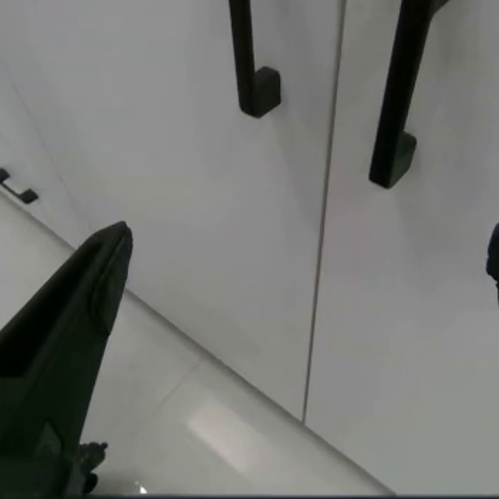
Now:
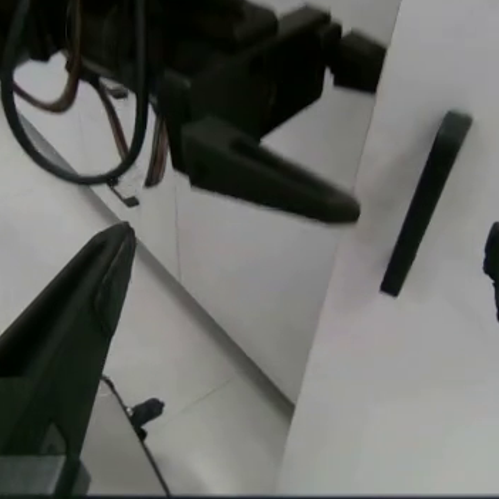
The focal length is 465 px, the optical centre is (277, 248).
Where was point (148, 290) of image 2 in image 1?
hidden
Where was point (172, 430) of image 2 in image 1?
[139, 441]
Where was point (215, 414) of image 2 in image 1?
[182, 414]
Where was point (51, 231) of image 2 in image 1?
out of view
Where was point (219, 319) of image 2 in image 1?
[161, 313]
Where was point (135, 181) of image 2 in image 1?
[23, 172]
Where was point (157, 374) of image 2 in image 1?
[110, 382]
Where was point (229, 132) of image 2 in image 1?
out of view
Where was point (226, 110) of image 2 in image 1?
out of view
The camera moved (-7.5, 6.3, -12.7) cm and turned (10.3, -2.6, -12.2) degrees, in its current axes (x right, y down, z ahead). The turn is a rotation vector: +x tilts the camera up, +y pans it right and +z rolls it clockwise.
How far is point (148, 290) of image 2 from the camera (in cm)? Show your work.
Same point in image 1: hidden, so can't triangulate
Depth by eye ≈ 100.7 cm
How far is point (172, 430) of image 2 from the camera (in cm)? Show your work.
Same point in image 1: (139, 441)
Lens distortion: small
With the camera's turn undone = (139, 441) rotated by (-10.3, 2.6, 12.2) degrees = (101, 508)
Parallax in y = 508 - 430 = 78 px
Pixels from centre = 508 - 248 = 260 px
Depth = (focal length · move down - pixels from centre · move ahead) / parallax = (465 · 6.3 - 260 · (-12.7)) / 78 = (2929.5 - (-3302)) / 78 = 6231.5 / 78 = 79.9 cm
